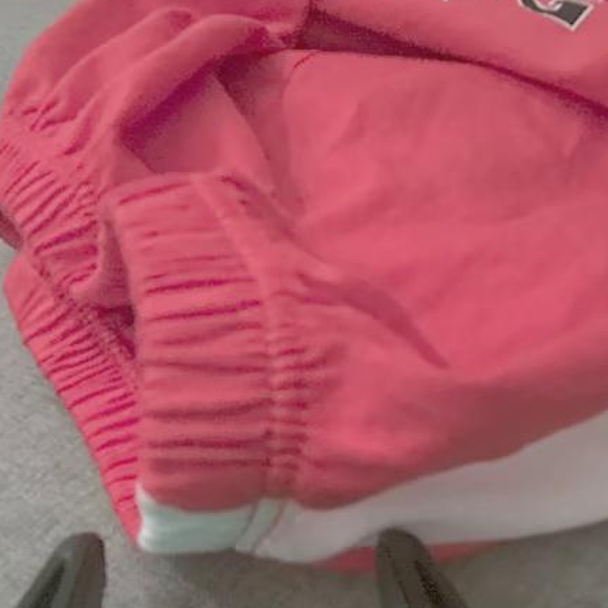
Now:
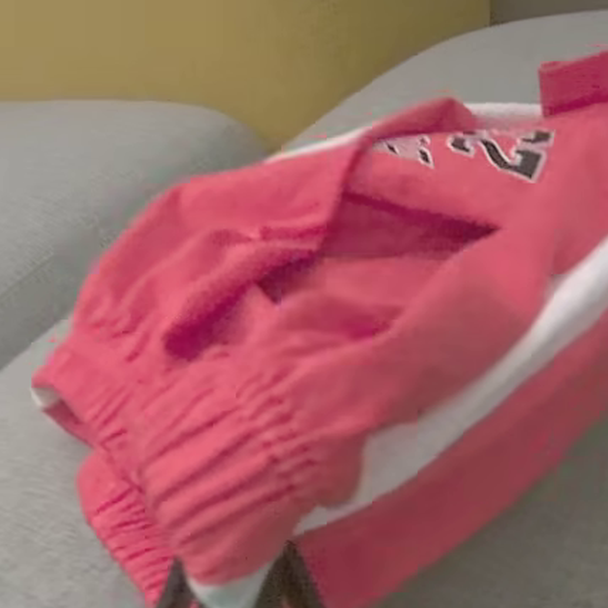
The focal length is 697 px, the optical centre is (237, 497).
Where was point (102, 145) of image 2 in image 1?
hidden
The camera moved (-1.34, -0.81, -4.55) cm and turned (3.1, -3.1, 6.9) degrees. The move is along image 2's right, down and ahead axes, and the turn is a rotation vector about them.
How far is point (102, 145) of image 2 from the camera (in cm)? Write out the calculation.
Match in image 1: hidden, so can't triangulate
Depth by eye ≈ 55.5 cm
